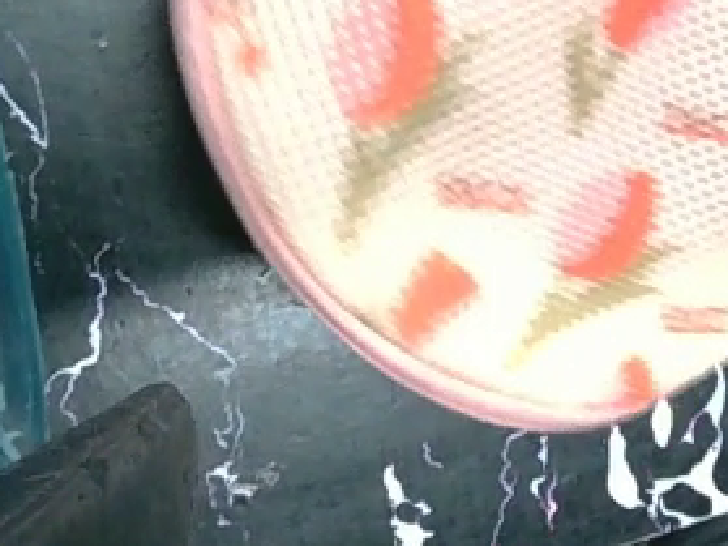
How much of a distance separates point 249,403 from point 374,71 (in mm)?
98

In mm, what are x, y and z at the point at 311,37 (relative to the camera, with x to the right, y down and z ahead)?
(-10, -46, 224)

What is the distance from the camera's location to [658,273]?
259 millimetres

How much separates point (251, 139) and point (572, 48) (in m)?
0.070

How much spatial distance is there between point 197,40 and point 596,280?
0.337ft

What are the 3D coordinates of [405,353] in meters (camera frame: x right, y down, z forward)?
(0.010, 0.017, 0.243)

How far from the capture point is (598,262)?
255 mm

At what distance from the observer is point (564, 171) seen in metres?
0.248

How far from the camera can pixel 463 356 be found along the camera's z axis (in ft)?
0.808

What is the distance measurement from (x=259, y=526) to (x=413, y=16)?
0.457 ft

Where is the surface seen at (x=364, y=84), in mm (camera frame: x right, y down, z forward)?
(1, -38, 229)

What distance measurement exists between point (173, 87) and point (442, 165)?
6.9 cm

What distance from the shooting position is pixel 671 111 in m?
0.247

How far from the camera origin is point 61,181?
0.266m

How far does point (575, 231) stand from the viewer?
25.2cm

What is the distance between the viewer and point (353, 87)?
9.01 inches

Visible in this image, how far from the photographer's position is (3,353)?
7.77 inches

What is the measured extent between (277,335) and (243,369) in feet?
0.039
